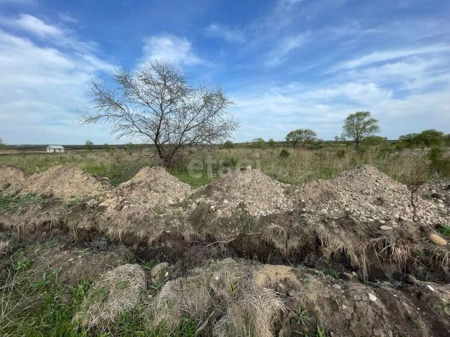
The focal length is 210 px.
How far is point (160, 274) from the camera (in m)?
3.021
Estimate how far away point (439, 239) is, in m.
3.307
